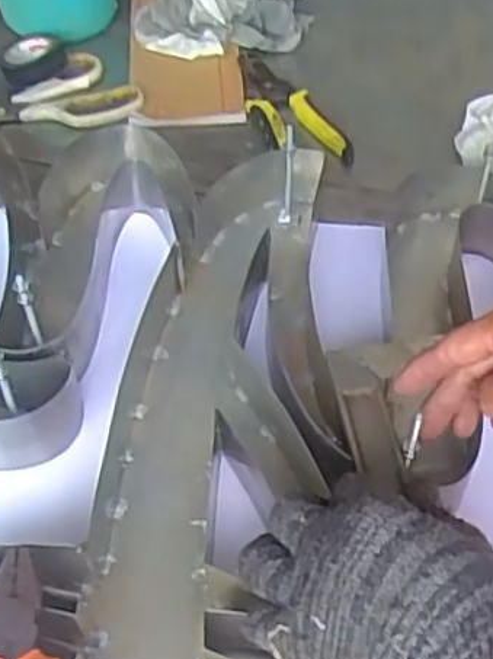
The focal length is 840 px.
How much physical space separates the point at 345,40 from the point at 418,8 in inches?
4.16

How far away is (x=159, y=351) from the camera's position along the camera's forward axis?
22.77 inches

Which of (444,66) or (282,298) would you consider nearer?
(282,298)

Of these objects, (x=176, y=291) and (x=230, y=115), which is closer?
(x=176, y=291)

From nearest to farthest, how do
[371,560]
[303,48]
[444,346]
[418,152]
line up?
1. [371,560]
2. [444,346]
3. [418,152]
4. [303,48]

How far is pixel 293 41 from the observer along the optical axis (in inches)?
32.56

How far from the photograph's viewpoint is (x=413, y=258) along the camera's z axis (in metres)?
0.64

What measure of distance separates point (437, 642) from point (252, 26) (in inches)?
25.96

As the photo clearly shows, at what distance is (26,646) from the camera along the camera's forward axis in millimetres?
390

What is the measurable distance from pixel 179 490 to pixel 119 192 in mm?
256

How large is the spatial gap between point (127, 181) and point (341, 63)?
11.22 inches

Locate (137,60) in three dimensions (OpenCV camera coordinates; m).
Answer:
(-0.099, -0.249, 0.811)

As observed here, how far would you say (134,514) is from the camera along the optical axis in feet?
1.65

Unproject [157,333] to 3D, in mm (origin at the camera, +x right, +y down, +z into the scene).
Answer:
(-60, 4, 587)

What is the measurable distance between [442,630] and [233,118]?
537 millimetres

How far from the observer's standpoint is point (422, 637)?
328mm

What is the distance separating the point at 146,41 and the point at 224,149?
172 millimetres

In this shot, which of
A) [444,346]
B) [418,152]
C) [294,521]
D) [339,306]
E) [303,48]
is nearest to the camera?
[294,521]

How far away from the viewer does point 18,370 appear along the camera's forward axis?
1.709 ft

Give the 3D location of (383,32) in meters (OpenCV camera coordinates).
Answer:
(0.141, -0.303, 0.866)

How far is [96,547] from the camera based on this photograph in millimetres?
485

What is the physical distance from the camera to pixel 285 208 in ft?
2.17

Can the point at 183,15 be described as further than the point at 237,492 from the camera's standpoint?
Yes
